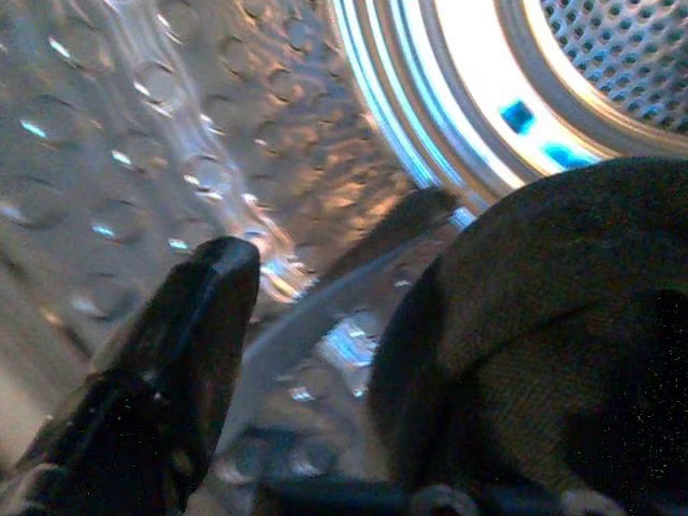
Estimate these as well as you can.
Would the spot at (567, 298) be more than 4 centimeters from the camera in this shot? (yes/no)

yes

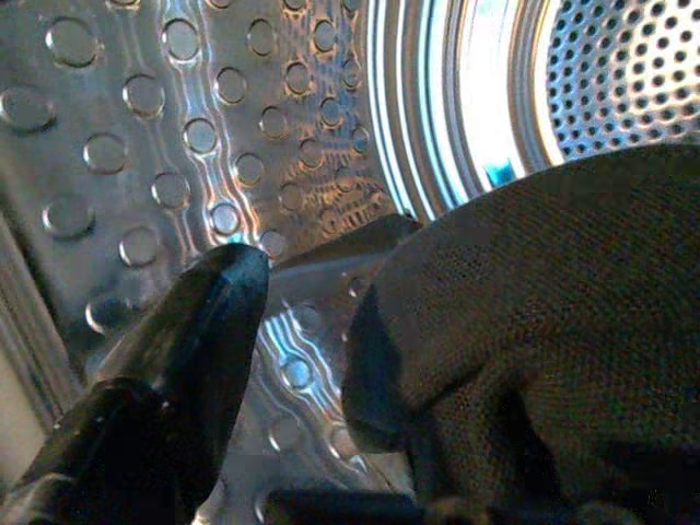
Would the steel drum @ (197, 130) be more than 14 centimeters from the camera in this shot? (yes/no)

yes

